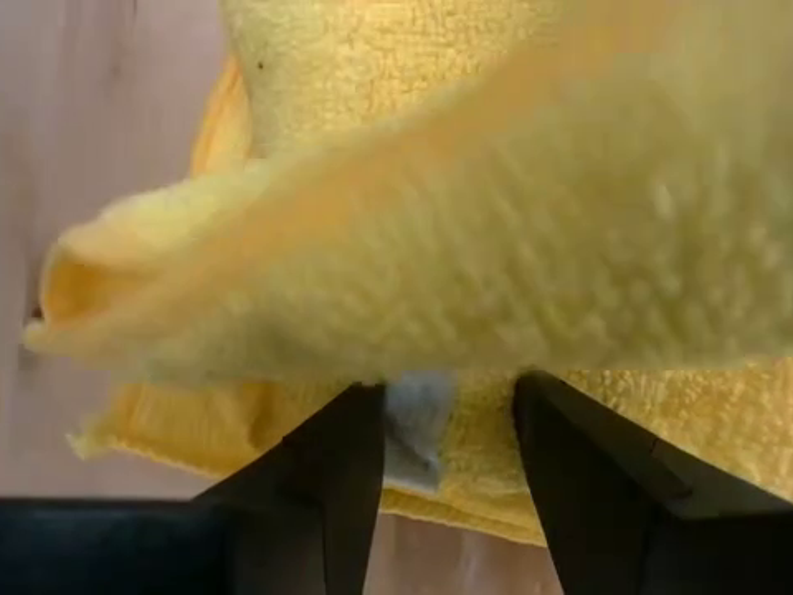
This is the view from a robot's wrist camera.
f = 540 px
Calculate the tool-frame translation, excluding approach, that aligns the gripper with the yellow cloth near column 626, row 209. right 2.5 cm and up 4.1 cm
